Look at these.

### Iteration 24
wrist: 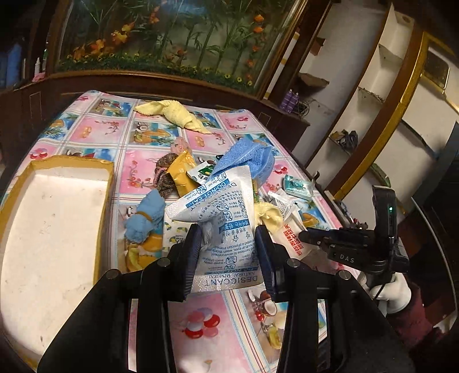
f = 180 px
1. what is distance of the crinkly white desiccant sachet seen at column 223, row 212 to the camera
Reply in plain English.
Seen from the camera, the crinkly white desiccant sachet seen at column 223, row 212 lies at a depth of 11.1 centimetres.
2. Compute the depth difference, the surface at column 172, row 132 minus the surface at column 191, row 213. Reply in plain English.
The surface at column 172, row 132 sits deeper in the scene than the surface at column 191, row 213, by 31.6 centimetres.
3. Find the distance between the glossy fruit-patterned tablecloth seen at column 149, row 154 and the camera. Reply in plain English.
From the lens, the glossy fruit-patterned tablecloth seen at column 149, row 154 is about 33.2 centimetres away.

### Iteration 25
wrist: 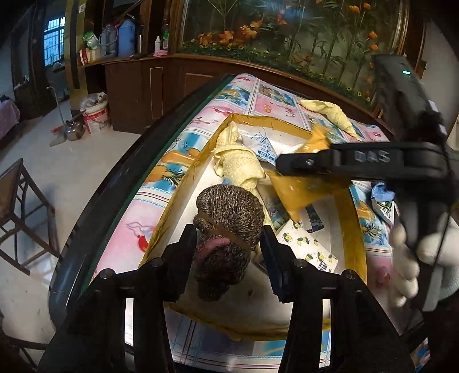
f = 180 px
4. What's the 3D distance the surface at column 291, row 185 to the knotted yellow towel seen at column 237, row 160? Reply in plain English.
The distance of the surface at column 291, row 185 from the knotted yellow towel seen at column 237, row 160 is about 6.3 centimetres.
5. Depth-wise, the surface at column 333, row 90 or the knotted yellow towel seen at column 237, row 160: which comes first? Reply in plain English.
In the comparison between the surface at column 333, row 90 and the knotted yellow towel seen at column 237, row 160, the closer to the camera is the knotted yellow towel seen at column 237, row 160.
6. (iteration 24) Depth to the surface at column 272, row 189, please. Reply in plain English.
Along the camera's viewing axis, the surface at column 272, row 189 is 40.3 centimetres out.
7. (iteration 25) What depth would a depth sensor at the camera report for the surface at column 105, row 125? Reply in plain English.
The surface at column 105, row 125 appears at a camera distance of 136.4 centimetres.

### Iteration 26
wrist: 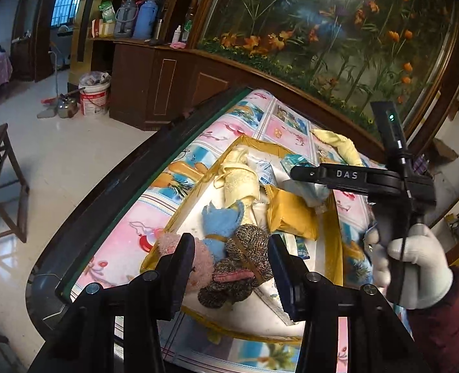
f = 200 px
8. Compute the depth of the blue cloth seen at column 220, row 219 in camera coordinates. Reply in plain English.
The blue cloth seen at column 220, row 219 is at a depth of 20.2 centimetres.

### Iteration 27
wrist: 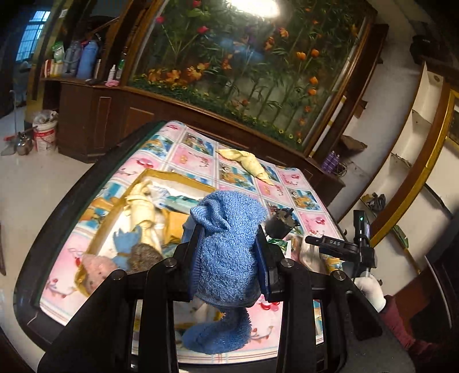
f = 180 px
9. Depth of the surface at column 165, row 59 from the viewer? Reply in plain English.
The surface at column 165, row 59 is at a depth of 106.1 centimetres.
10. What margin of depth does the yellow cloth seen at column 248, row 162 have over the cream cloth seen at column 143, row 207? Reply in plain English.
Subtracting the depth of the cream cloth seen at column 143, row 207 from that of the yellow cloth seen at column 248, row 162 gives 38.0 centimetres.
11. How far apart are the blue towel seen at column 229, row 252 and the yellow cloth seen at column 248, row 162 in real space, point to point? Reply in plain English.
The blue towel seen at column 229, row 252 and the yellow cloth seen at column 248, row 162 are 56.1 centimetres apart.
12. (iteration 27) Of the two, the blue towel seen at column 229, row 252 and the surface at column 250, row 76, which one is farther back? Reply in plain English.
Between the blue towel seen at column 229, row 252 and the surface at column 250, row 76, the more distant from the lens is the surface at column 250, row 76.
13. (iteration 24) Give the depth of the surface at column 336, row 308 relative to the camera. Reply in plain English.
From where the picture was taken, the surface at column 336, row 308 is about 4.9 centimetres away.

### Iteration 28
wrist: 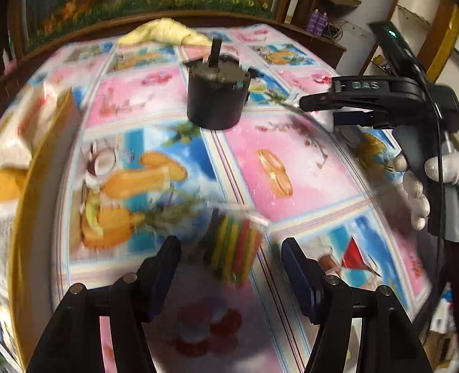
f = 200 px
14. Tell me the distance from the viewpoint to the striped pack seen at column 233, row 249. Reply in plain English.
From the viewpoint of this photo, the striped pack seen at column 233, row 249 is 12.7 centimetres away.
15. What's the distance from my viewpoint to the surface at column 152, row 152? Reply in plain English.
The range from the camera to the surface at column 152, row 152 is 16.0 centimetres.
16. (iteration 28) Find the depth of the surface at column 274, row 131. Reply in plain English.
From where the picture was taken, the surface at column 274, row 131 is about 20.3 centimetres away.
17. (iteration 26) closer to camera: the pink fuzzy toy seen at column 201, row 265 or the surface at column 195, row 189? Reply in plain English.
Between the pink fuzzy toy seen at column 201, row 265 and the surface at column 195, row 189, the one closer to the camera is the pink fuzzy toy seen at column 201, row 265.
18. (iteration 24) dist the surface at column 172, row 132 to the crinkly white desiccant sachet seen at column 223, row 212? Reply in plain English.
Taking depth into account, the surface at column 172, row 132 and the crinkly white desiccant sachet seen at column 223, row 212 are 38.2 centimetres apart.
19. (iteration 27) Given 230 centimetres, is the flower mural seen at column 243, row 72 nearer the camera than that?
Yes.
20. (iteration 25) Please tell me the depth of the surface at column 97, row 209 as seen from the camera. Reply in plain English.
In camera coordinates, the surface at column 97, row 209 has a depth of 15.9 centimetres.
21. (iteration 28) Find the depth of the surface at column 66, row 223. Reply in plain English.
The estimated depth of the surface at column 66, row 223 from the camera is 11.1 centimetres.
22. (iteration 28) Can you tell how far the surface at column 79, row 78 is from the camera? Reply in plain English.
The surface at column 79, row 78 lies at roughly 22.6 centimetres from the camera.
